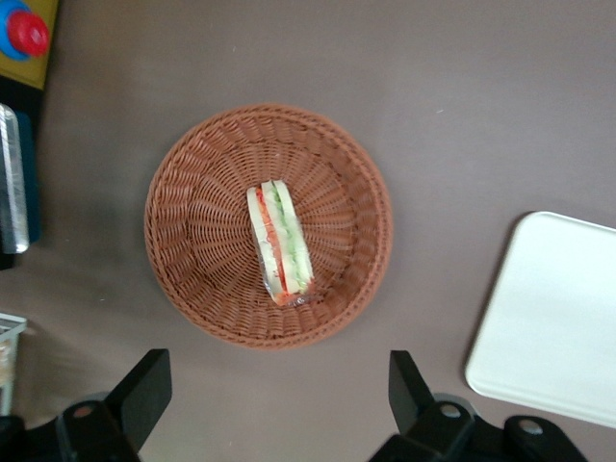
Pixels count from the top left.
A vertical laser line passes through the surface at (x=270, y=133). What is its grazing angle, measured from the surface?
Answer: 29 degrees
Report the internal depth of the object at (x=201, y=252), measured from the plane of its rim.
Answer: 2 inches
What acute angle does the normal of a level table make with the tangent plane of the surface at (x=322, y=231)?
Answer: 86 degrees
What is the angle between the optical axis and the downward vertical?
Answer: 9 degrees
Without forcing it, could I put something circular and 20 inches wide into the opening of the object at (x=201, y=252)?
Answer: nope
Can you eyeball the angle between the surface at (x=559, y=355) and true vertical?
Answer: 90 degrees
